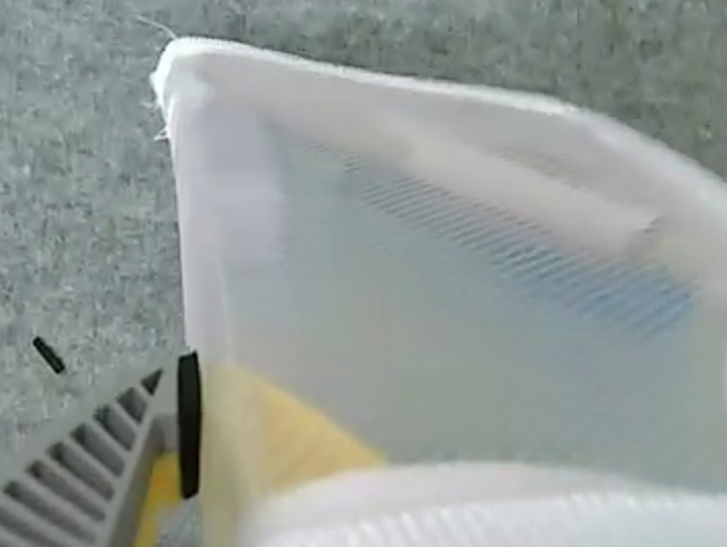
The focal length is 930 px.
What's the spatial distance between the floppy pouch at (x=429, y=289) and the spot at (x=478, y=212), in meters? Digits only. 0.030
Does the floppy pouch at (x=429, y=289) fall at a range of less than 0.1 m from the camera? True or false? False.
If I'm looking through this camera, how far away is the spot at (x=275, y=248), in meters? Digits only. 0.241
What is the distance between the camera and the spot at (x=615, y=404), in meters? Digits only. 0.264
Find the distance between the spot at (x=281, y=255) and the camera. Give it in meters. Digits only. 0.242
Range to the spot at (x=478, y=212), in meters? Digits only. 0.271
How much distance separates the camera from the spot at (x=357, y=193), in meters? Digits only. 0.254
